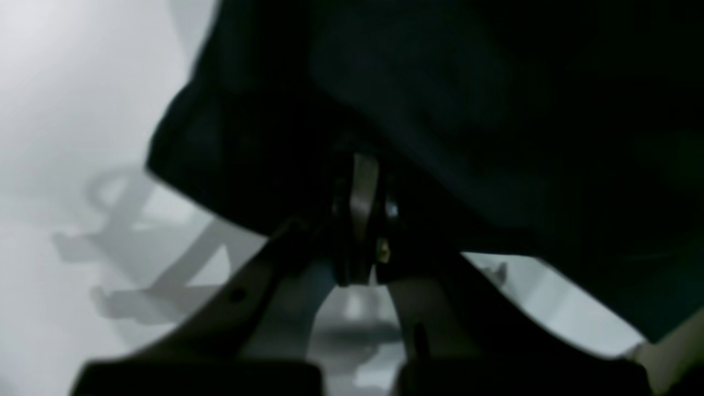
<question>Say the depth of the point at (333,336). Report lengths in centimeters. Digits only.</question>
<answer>13.6</answer>
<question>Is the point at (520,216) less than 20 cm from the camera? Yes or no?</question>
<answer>yes</answer>
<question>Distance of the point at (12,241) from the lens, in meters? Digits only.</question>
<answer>0.103</answer>
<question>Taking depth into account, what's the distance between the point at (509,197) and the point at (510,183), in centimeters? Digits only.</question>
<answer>0.6</answer>
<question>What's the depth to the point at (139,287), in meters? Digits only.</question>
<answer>0.117</answer>
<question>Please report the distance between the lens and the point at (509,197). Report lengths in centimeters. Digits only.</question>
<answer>12.2</answer>
